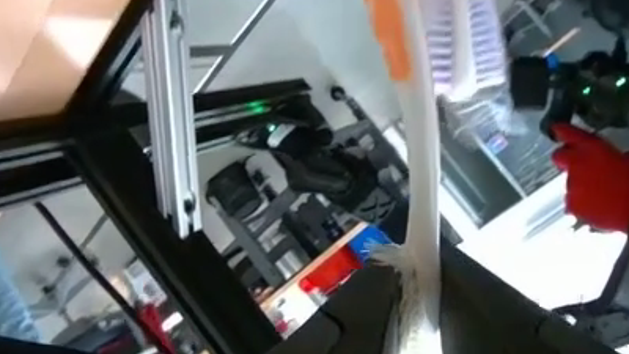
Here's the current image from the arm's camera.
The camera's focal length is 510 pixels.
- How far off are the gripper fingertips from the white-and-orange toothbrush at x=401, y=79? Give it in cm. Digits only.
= 4.0
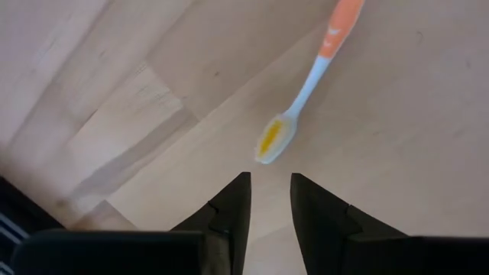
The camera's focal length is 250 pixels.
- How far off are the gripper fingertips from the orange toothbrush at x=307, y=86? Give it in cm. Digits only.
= 5.5
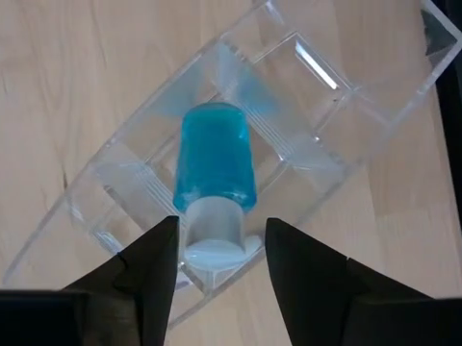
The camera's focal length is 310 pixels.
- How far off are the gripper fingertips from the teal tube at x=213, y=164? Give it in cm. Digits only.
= 2.5
